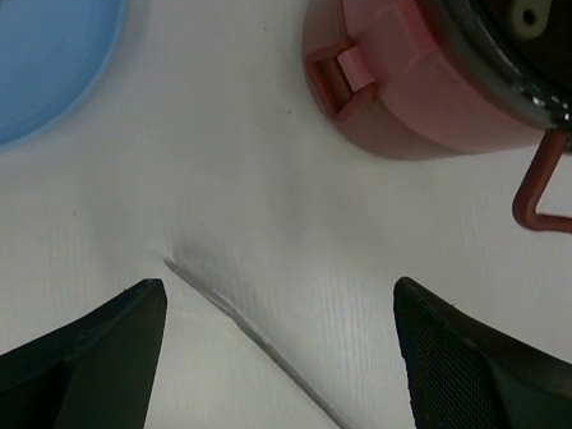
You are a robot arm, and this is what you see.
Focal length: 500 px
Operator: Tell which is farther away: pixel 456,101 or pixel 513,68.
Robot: Pixel 456,101
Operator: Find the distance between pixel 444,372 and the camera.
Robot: 0.103 meters
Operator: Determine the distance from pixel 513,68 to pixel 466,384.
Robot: 0.117 meters
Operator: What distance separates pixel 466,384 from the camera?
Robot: 0.091 meters
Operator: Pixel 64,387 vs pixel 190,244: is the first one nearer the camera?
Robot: Yes
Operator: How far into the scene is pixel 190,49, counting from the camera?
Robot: 0.312 meters
